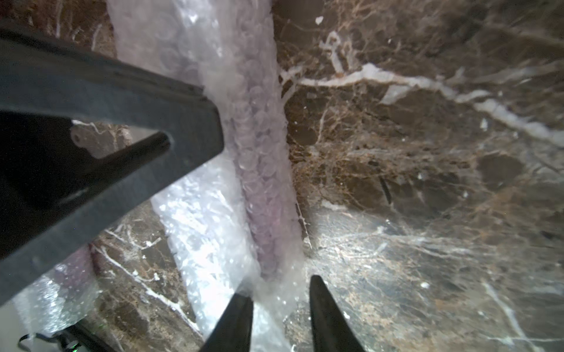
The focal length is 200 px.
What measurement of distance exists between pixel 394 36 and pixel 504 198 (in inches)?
3.61

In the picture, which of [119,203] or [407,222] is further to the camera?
[407,222]

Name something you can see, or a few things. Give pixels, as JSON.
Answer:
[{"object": "slim purple-liquid glass bottle", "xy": [262, 182]}]

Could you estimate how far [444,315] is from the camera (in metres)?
0.119

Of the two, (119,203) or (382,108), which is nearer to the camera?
(119,203)

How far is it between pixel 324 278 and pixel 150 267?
202 millimetres

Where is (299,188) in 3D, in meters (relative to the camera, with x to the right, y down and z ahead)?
(0.013, 0.008, 0.135)

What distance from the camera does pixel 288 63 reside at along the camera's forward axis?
12.0 cm

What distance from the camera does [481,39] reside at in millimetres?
87

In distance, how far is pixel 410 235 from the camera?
11.6 cm

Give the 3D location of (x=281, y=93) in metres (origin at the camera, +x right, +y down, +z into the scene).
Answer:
(0.001, -0.048, 0.125)

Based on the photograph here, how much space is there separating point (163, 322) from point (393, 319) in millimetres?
259

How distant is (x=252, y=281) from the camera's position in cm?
10.1

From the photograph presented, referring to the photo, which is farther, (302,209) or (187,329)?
(187,329)

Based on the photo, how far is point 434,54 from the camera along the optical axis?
0.308 feet

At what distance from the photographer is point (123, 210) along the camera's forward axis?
0.193 feet

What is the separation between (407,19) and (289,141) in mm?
82

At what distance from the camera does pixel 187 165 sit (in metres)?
0.064
